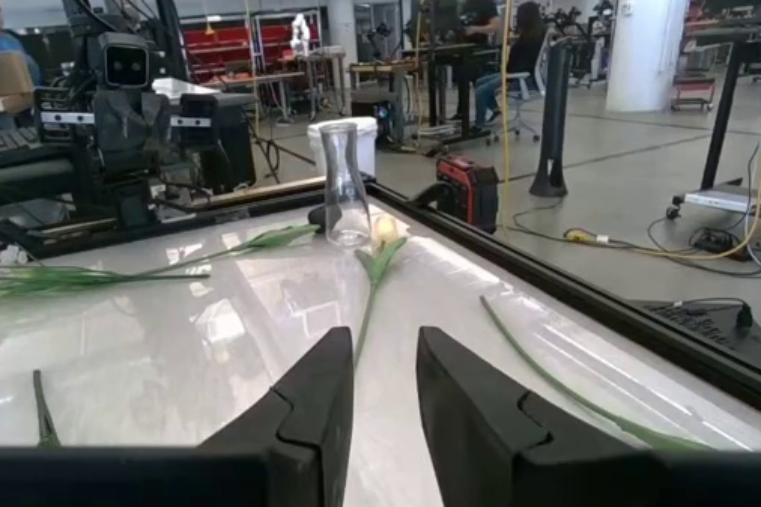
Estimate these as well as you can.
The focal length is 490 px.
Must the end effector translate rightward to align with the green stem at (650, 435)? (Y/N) Y
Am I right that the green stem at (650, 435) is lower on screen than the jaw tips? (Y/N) Y
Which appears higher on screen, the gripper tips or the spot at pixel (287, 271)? the spot at pixel (287, 271)
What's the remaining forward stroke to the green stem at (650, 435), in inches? 5.0
